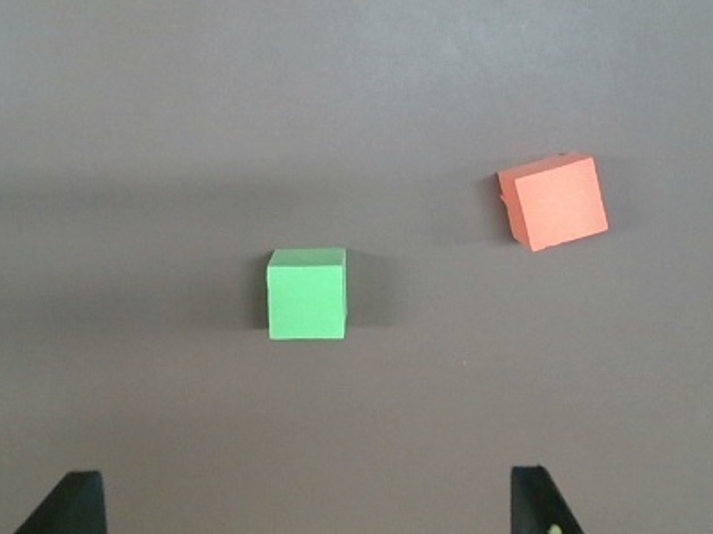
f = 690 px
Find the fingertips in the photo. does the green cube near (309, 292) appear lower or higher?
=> Higher
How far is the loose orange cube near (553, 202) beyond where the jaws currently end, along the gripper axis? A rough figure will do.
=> 0.36 meters
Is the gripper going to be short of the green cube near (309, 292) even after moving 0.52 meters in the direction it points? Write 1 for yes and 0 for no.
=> 0
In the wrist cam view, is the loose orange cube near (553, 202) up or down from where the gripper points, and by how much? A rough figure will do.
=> Up: 0.04 meters
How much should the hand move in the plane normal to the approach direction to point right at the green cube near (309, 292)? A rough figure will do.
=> Left: 0.02 meters and down: 0.03 meters
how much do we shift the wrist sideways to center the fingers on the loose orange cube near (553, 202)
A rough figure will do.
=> Right: 0.16 meters
